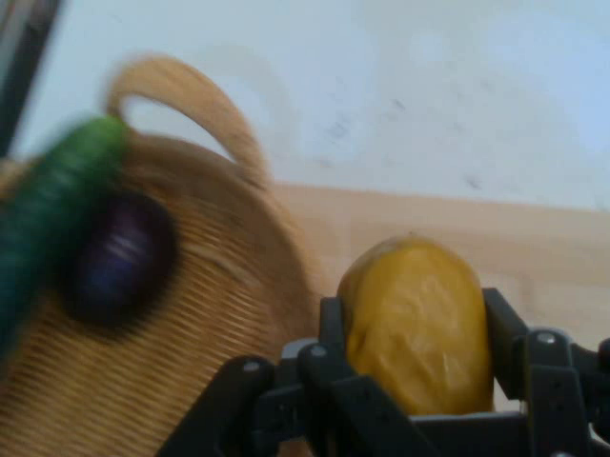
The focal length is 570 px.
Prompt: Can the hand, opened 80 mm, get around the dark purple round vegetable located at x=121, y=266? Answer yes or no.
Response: yes

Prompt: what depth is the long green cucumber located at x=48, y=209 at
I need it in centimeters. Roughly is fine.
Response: roughly 29 cm

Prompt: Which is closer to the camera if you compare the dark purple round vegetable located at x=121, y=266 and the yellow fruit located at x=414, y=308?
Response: the yellow fruit

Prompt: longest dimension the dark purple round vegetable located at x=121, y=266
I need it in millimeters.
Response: roughly 78 mm

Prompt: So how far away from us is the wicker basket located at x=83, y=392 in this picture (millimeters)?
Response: roughly 359 mm

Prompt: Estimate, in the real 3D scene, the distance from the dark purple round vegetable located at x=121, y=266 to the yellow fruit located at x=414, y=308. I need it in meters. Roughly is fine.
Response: roughly 0.20 m

